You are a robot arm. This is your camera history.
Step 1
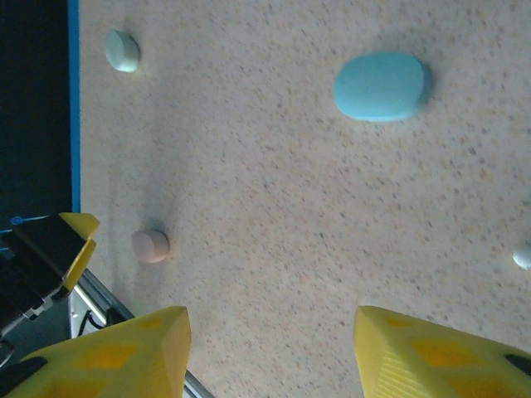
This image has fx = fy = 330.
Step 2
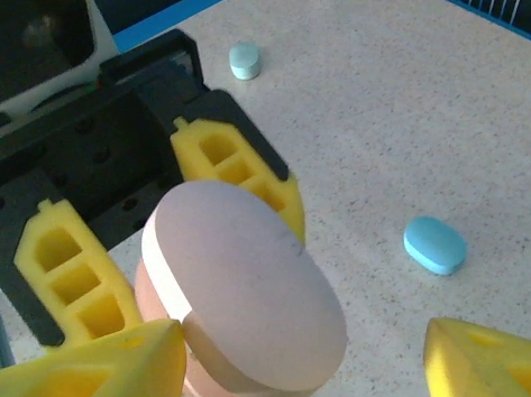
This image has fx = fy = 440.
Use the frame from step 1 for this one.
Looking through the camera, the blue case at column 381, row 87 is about 198 mm away.
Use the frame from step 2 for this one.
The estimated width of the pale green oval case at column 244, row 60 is 42 mm.
